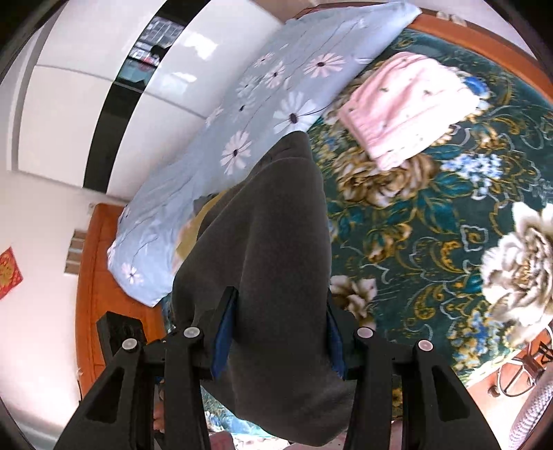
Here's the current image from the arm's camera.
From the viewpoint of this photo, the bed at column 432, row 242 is thirty-one centimetres away.
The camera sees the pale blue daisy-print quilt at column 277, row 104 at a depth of sixty-three centimetres.
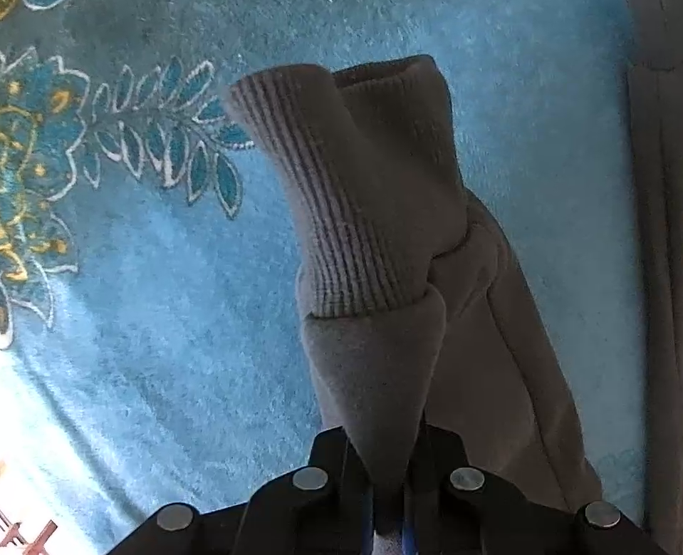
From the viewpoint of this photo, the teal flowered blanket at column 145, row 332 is eighteen centimetres away.
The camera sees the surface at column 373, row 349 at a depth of eight centimetres.
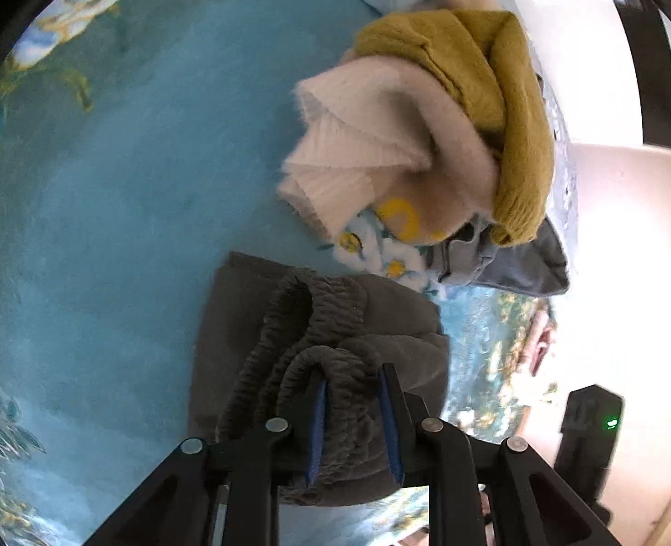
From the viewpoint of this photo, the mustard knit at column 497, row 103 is seventeen centimetres away.
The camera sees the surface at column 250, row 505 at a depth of five centimetres.
